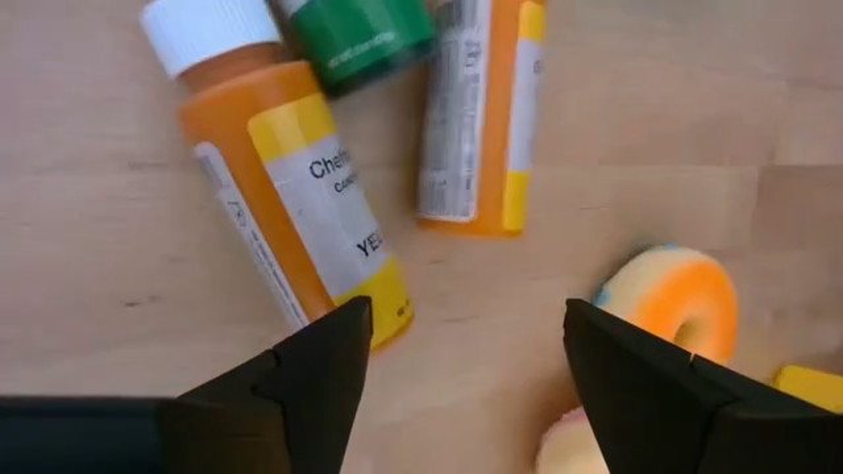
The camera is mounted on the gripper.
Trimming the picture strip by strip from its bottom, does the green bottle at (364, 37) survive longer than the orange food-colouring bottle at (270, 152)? yes
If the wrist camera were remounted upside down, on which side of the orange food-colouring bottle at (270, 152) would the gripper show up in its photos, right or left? left
